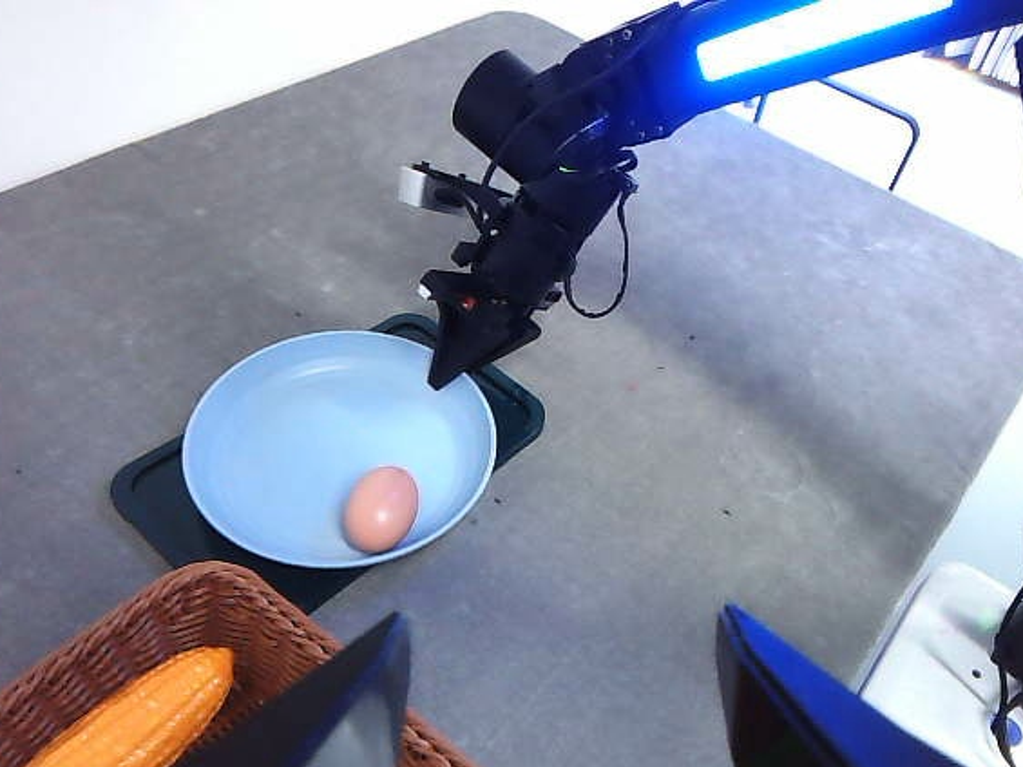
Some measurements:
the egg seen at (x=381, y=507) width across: 4.6cm
